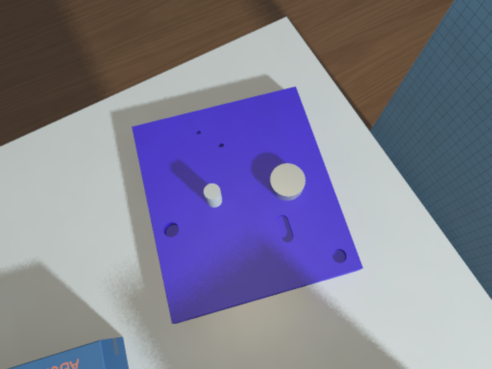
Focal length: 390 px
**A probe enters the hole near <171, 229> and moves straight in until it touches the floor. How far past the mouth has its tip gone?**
about 11 mm

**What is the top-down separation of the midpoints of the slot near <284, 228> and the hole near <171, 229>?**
about 102 mm

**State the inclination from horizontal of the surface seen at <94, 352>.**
about 0 degrees

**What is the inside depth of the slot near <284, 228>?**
about 4 mm

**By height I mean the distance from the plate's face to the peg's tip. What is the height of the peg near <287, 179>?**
about 13 mm

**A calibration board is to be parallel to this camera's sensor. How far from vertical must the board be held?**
about 71 degrees

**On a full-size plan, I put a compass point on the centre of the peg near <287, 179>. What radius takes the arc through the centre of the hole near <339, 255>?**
about 80 mm

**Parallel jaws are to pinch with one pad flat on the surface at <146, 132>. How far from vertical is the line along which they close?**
about 0 degrees

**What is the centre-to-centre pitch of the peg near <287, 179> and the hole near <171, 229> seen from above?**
about 113 mm

